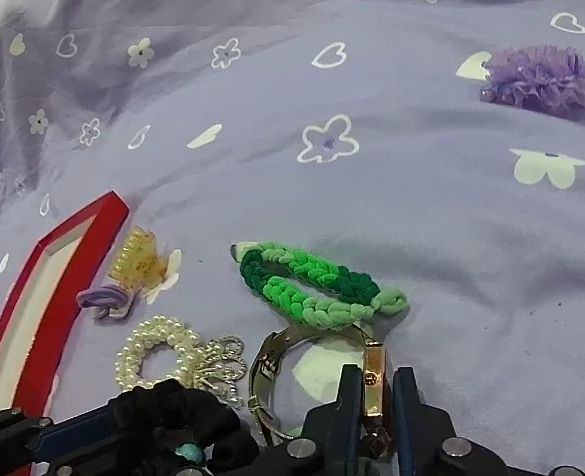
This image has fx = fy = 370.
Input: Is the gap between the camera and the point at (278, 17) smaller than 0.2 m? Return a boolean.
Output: false
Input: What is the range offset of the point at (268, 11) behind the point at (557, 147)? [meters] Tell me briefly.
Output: It's 0.24 m deeper.
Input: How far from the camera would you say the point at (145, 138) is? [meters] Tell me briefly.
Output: 0.41 m from the camera.
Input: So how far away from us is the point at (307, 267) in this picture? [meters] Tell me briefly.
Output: Maybe 0.16 m.
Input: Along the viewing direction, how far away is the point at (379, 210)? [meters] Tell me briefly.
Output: The depth is 0.18 m.
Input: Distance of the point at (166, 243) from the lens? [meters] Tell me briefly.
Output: 0.26 m, roughly.
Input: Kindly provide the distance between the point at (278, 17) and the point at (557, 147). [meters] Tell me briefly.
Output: The distance is about 0.36 m.
